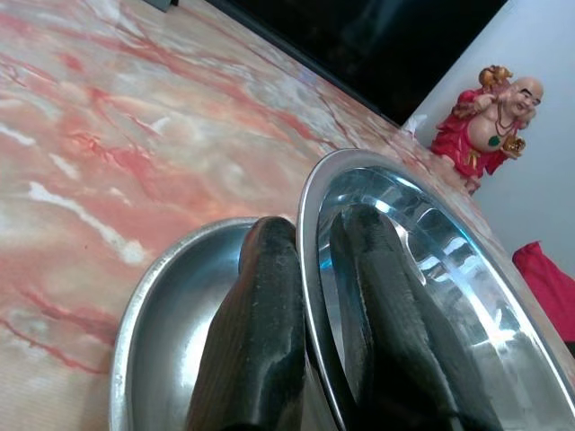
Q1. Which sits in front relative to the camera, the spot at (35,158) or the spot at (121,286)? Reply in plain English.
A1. Of the spot at (121,286) and the spot at (35,158), the one nearer the lens is the spot at (121,286).

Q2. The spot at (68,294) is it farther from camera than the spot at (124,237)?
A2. No

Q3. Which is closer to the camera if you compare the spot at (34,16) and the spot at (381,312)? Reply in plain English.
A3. Between the spot at (34,16) and the spot at (381,312), the one more in the foreground is the spot at (381,312).

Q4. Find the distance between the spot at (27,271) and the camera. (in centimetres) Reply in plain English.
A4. In this image, the depth of the spot at (27,271) is roughly 16.2 centimeters.

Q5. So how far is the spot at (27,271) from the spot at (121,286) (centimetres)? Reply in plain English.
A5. The real-world distance between the spot at (27,271) and the spot at (121,286) is approximately 4.0 centimeters.

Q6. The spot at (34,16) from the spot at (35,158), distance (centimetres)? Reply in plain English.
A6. The real-world distance between the spot at (34,16) and the spot at (35,158) is approximately 20.1 centimeters.

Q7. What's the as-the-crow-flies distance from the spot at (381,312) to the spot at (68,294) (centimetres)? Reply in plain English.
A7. In the real scene, the spot at (381,312) and the spot at (68,294) are separated by 15.7 centimeters, point to point.

